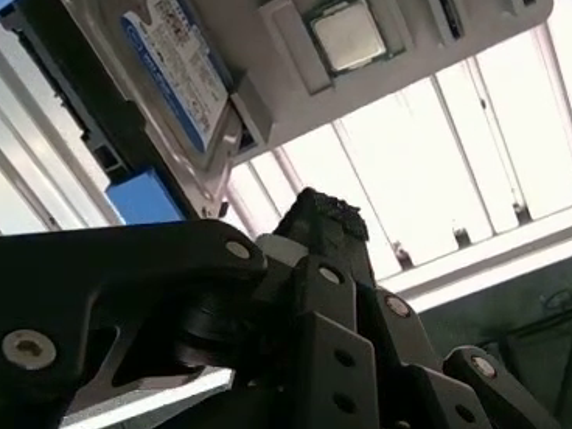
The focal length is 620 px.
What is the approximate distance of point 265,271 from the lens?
0.369ft

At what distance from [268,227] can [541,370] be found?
128.1 centimetres

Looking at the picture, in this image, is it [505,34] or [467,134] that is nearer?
[505,34]

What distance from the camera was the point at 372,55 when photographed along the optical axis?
0.333 m

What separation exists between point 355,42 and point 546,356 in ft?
4.348

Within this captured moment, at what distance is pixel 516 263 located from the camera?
40.7 cm

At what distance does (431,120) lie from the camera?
0.368 m

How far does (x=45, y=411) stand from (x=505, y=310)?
1462 millimetres

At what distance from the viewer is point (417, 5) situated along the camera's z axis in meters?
0.327

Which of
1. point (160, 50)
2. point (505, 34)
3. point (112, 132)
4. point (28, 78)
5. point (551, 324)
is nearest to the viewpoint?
point (112, 132)

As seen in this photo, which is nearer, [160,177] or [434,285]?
[160,177]

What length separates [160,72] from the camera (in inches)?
9.62

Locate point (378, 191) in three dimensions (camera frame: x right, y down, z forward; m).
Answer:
(0.058, -0.014, 0.390)

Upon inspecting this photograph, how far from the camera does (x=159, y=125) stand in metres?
0.222

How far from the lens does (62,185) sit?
39.9cm

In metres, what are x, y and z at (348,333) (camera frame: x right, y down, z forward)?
(0.010, 0.019, 0.099)

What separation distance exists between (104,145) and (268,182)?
183 millimetres

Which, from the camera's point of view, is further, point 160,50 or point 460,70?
point 460,70

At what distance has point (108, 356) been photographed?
0.093 meters

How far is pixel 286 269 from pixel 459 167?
0.917 ft

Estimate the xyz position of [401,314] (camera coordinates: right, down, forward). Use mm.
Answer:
(24, 20, 125)

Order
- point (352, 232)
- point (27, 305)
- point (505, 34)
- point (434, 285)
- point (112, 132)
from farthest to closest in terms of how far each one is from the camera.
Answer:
point (434, 285), point (505, 34), point (112, 132), point (352, 232), point (27, 305)

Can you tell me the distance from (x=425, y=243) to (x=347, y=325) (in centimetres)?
30.9
